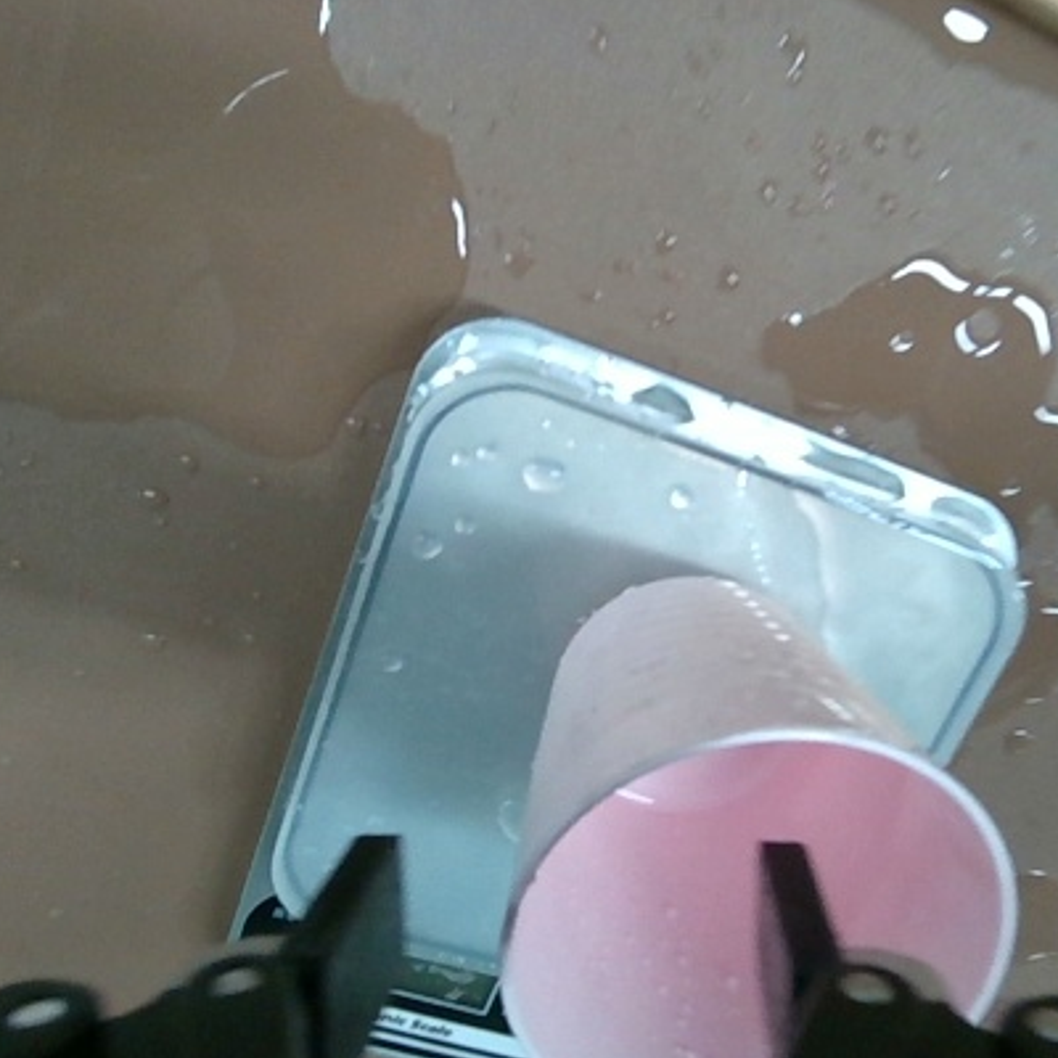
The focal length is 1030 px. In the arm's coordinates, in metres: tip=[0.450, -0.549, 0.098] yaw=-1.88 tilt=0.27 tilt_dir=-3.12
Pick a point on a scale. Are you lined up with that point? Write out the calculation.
Scale: pixel (580, 503)
Spot straight below the gripper: (578, 927)
Gap right in the image ≈ 0.005 m
Gap up in the image ≈ 0.051 m
Image right, in the arm's axes = (cos(yaw), sin(yaw)) = (cos(-1.88), sin(-1.88)) = (-0.304, -0.953)
Image up, in the arm's axes = (-sin(yaw), cos(yaw)) = (0.953, -0.304)
Move = gap right × image right + gap up × image up = 0.005 × (-0.304, -0.953) + 0.051 × (0.953, -0.304) = (0.047, -0.020) m
Target = tip + move = (0.450, -0.549) + (0.047, -0.020) = (0.497, -0.569) m
Distance to move = √(0.047² + (-0.020)²) = 0.051 m
Lined up (within 0.02 m)? 0.051 ≥ 0.02, so no
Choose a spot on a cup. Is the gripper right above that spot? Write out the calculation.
Cup: pixel (689, 712)
Spot straight below the gripper: (578, 927)
Gap right in the image ≈ 0.018 m
Gap up in the image ≈ 0.039 m
Image right, in the arm's axes = (cos(yaw), sin(yaw)) = (cos(-1.88), sin(-1.88)) = (-0.304, -0.953)
Image up, in the arm's axes = (-sin(yaw), cos(yaw)) = (0.953, -0.304)
Move = gap right × image right + gap up × image up = 0.018 × (-0.304, -0.953) + 0.039 × (0.953, -0.304) = (0.032, -0.029) m
Target = tip + move = (0.450, -0.549) + (0.032, -0.029) = (0.482, -0.578) m
Distance to move = √(0.032² + (-0.029)²) = 0.043 m
Lined up (within 0.02 m)? 0.043 ≥ 0.02, so no
